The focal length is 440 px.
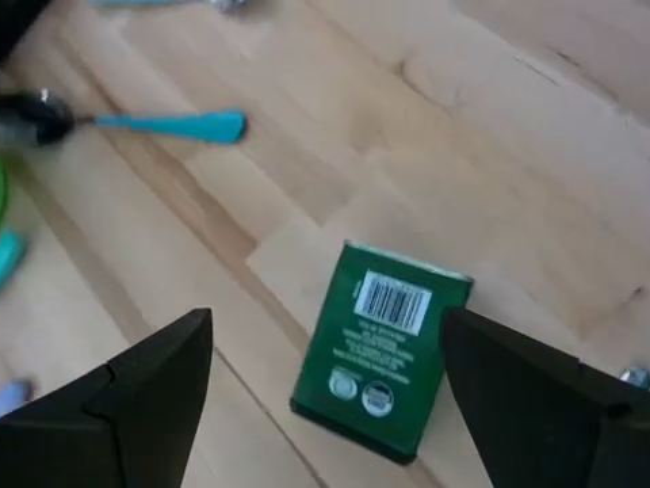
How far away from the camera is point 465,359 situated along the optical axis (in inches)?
3.77

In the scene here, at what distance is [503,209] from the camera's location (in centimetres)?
21.6

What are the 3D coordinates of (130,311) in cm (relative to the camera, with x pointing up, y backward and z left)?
(-4.1, -26.0, 12.0)

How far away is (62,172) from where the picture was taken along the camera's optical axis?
296 mm

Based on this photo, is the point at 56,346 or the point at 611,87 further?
the point at 56,346

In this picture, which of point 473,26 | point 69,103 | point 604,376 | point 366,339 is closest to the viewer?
point 604,376

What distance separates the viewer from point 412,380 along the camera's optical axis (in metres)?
0.183

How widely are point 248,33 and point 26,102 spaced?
16.8 centimetres

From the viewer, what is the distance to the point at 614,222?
0.665ft

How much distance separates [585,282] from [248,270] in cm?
16.3

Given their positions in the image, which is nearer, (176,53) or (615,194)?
(615,194)

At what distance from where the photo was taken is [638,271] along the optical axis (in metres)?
0.197

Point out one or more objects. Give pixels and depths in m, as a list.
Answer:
- green spice tin [382, 349]: 0.189 m
- blue-handled spoon [121, 122]: 0.286 m

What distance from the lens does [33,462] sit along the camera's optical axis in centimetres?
4.2

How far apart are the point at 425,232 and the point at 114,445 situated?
186 millimetres

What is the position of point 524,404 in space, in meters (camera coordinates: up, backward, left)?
(-0.027, -0.076, -0.034)

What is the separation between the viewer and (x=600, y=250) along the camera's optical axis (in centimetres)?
20.2

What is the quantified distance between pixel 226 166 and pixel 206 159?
16 millimetres
